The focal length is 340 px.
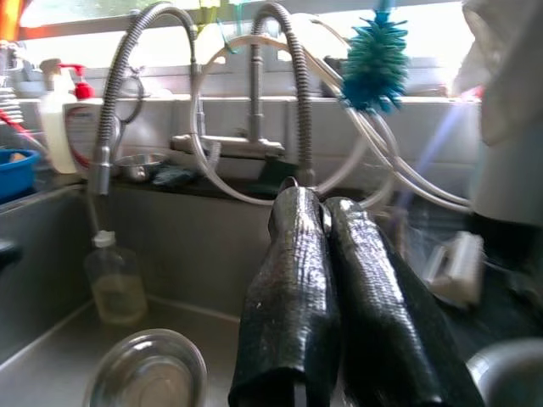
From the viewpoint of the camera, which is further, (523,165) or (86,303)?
(86,303)

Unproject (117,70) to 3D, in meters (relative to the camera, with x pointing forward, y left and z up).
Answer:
(0.358, 0.163, 0.134)

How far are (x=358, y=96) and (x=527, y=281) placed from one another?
0.202m

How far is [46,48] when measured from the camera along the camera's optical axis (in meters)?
0.659

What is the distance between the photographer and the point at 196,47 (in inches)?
18.99

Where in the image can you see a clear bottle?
[114, 285]

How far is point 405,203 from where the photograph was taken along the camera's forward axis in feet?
1.370

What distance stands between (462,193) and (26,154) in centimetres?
67.1

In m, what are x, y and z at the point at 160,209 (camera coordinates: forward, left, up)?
(0.560, 0.183, -0.019)

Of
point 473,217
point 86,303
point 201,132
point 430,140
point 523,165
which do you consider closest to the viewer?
point 523,165

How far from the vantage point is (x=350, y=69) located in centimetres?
31.0

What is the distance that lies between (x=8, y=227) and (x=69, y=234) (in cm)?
9.8

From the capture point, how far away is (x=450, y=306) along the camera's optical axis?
0.249m

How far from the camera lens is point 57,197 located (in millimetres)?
557

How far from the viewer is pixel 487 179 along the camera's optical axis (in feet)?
1.053

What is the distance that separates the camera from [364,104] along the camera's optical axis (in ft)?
1.032

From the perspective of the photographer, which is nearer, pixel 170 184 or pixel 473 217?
pixel 473 217

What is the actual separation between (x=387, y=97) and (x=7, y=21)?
713 millimetres
